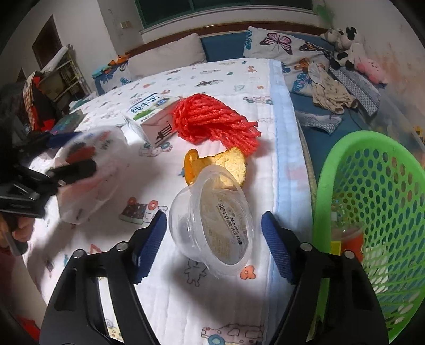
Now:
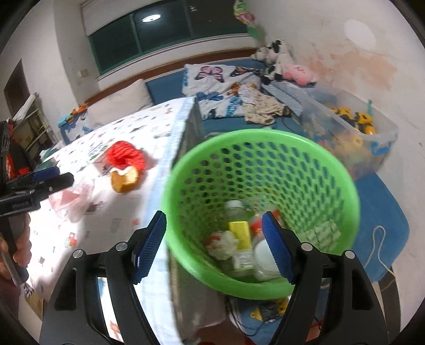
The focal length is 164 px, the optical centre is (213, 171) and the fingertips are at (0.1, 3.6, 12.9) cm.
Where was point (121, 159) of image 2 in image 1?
[199, 127]
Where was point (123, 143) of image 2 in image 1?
[207, 100]
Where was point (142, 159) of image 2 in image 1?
[251, 135]
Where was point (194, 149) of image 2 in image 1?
[337, 148]
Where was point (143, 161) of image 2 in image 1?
[252, 140]
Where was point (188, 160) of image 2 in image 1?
[338, 162]
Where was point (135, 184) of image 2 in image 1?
[240, 186]
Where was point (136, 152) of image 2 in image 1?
[240, 120]
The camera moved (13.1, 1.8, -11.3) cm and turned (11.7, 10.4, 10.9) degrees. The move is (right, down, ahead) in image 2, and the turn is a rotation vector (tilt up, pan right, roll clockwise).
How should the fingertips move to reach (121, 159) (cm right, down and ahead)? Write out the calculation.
Match in image 1: (199, 127)
Lens distortion: too large to triangulate
Depth by eye ≈ 28.5 cm
Right of the camera ≈ -18.1 cm
Down from the camera ≈ -2.3 cm
Offset = (right, down, depth) - fingertips = (-18.1, -2.3, 28.5) - (0.1, 3.6, 12.9) = (-18.2, -5.9, 15.6) cm
Would the fingertips close on that exact spot? no
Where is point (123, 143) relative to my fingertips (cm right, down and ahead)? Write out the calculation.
Match in image 1: (207, 100)
Lens distortion: too large to triangulate
Depth by eye ≈ 28.3 cm
Right of the camera ≈ -17.7 cm
Down from the camera ≈ -5.4 cm
Offset = (right, down, depth) - fingertips = (-17.7, -5.4, 28.3) - (0.1, 3.6, 12.9) = (-17.8, -9.0, 15.4) cm
Would the fingertips close on that exact spot? no
